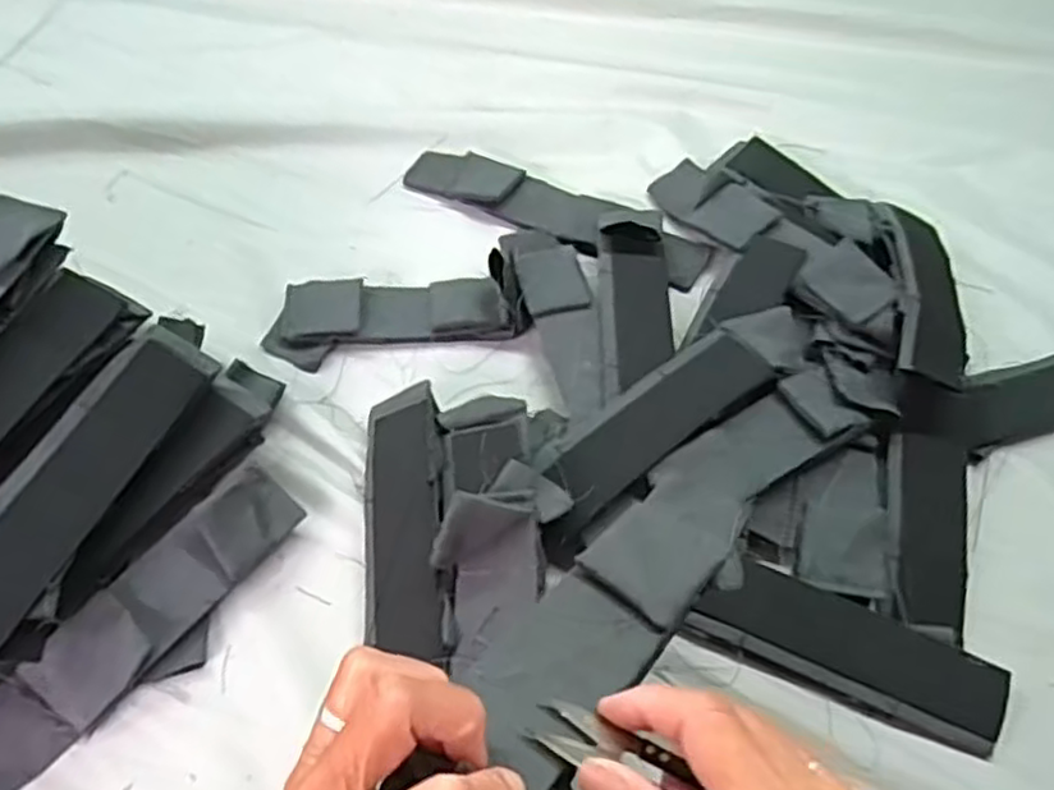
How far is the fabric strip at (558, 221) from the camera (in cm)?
60.7
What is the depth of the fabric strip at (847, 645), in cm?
43.3
